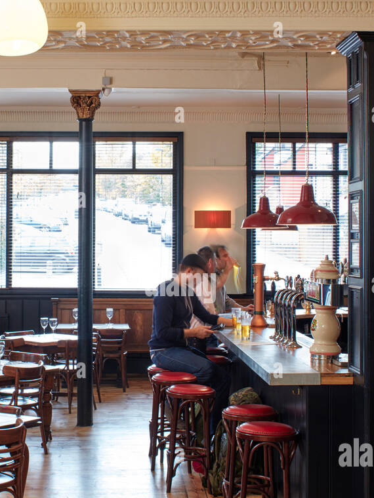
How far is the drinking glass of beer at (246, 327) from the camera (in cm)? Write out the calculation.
Edges: (246, 311), (246, 341)
Actual size ≈ 27.0 cm
Apparent size = 341 − 311 = 30 px
Focal length ≈ 750 px
Distance = focal length × actual size ÷ apparent size = 750 × 27.0 ÷ 30 = 675.0 cm
